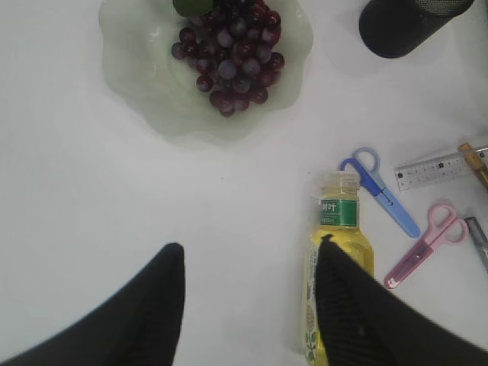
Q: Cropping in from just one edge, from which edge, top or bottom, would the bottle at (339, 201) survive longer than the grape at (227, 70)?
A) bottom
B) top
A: B
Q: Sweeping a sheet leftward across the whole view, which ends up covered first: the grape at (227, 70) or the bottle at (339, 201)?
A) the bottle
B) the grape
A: A
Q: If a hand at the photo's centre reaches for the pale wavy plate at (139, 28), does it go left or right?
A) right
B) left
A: B
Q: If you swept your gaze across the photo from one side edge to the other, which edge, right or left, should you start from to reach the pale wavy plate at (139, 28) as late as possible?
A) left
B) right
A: B
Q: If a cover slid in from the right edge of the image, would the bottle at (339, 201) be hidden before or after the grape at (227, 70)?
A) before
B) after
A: A
